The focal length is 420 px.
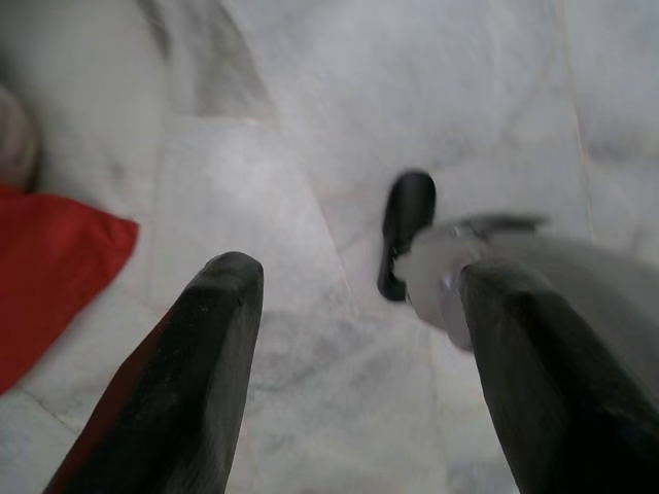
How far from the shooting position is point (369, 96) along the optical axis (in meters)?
0.584

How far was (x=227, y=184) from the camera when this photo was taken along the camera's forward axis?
61.8 cm

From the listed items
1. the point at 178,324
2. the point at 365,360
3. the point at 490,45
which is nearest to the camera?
the point at 178,324

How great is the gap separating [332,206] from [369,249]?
0.085 meters

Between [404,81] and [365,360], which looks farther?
[365,360]

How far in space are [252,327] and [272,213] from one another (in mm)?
537

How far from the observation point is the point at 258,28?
0.581 meters

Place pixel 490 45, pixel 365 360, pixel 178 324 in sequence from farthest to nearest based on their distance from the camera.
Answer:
pixel 365 360, pixel 490 45, pixel 178 324

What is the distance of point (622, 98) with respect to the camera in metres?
0.572

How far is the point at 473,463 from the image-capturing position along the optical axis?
670 mm

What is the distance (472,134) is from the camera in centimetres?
58.6

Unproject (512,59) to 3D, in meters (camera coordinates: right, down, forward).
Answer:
(0.245, -0.257, 0.567)

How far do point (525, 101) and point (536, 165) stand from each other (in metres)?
0.090

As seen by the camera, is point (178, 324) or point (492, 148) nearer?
point (178, 324)

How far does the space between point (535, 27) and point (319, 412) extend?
64.2 cm

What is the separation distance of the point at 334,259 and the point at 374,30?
0.326 metres

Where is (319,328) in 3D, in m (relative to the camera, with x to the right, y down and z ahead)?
(-0.021, 0.127, 0.644)

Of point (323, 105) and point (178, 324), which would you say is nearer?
point (178, 324)

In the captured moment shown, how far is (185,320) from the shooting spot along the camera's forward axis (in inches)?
2.63

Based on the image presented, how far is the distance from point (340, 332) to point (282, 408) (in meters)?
0.158

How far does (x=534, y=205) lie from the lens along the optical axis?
1.968 feet

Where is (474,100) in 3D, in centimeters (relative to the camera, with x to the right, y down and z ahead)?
(19.6, -20.4, 57.7)

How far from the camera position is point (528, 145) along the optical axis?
58.6 cm
